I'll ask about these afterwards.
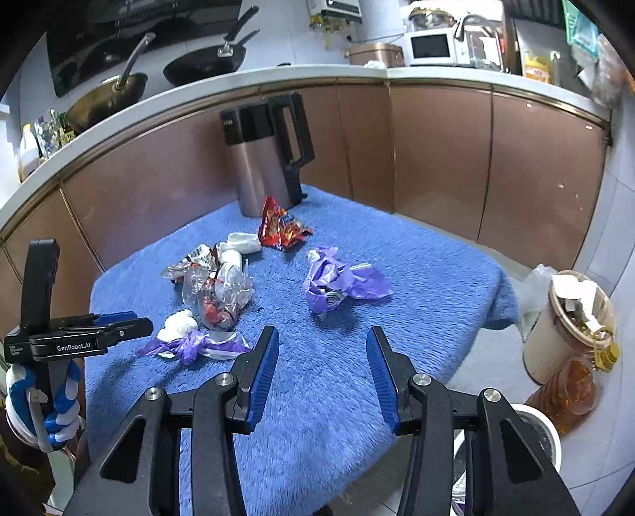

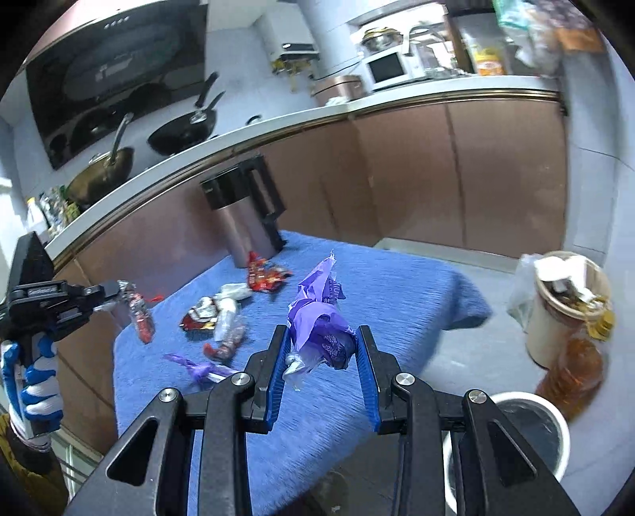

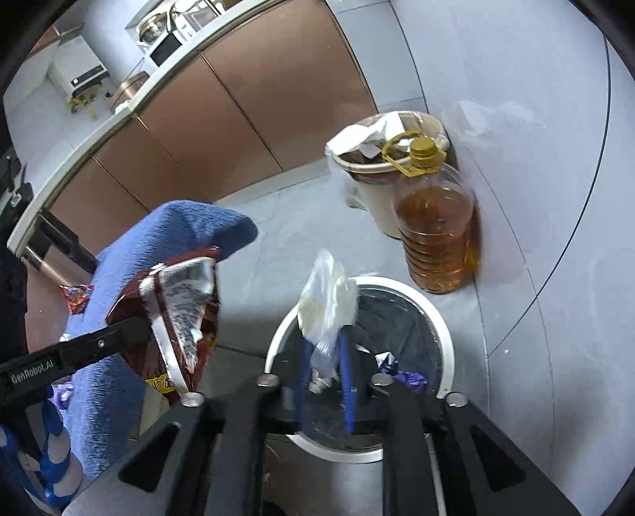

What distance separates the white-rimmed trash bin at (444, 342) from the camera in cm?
24cm
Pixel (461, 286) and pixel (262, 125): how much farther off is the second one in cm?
29cm
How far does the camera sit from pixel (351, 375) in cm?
8cm
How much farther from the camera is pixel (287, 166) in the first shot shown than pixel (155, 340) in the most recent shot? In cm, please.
33cm
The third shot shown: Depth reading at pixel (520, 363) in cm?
22cm
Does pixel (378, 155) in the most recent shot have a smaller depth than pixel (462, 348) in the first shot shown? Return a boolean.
false
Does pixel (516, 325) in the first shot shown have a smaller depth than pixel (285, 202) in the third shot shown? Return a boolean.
true
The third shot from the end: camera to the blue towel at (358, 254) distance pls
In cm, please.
34cm
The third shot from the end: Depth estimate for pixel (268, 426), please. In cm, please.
17cm
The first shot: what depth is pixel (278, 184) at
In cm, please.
47cm
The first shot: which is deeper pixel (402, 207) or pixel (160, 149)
pixel (402, 207)
